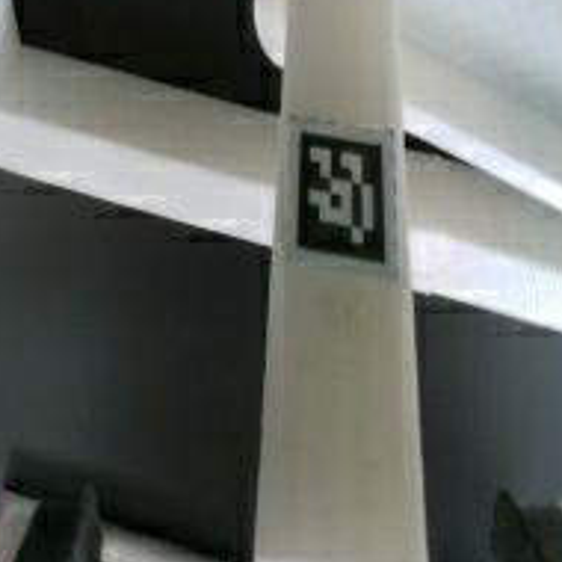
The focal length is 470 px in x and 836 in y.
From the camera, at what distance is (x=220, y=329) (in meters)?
0.296

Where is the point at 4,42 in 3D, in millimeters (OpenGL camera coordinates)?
(-128, 62, -213)

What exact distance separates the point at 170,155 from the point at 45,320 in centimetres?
16.7

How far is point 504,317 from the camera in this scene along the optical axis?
10.16 inches

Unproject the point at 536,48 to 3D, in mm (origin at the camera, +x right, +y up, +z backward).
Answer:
(101, 52, -189)

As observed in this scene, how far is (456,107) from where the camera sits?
0.186m

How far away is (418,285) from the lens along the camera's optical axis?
0.213 metres

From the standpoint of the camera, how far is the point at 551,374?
0.272 meters

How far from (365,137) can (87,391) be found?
0.292m

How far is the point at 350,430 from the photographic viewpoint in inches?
3.60

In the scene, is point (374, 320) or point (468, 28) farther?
point (468, 28)

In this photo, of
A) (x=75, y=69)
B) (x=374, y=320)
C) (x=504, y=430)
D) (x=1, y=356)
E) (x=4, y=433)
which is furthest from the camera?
(x=4, y=433)

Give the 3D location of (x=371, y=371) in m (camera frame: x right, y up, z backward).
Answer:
(0.018, -0.010, -0.096)

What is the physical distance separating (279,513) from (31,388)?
0.334 meters

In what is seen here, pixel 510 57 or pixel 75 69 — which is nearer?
pixel 510 57

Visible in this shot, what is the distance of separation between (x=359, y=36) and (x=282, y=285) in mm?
51

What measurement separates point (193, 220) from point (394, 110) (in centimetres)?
11.8

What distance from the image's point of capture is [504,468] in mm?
315

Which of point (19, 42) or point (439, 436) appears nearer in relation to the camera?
point (19, 42)

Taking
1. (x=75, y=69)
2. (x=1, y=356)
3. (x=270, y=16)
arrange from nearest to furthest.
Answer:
(x=270, y=16), (x=75, y=69), (x=1, y=356)

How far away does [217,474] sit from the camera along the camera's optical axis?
1.211 ft

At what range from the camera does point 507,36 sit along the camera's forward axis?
7.42 inches

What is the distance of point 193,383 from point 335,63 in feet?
0.736
